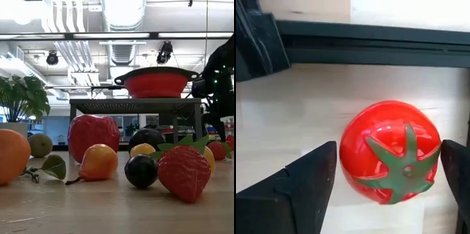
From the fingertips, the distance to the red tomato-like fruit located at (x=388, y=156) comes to 0.4 inches.
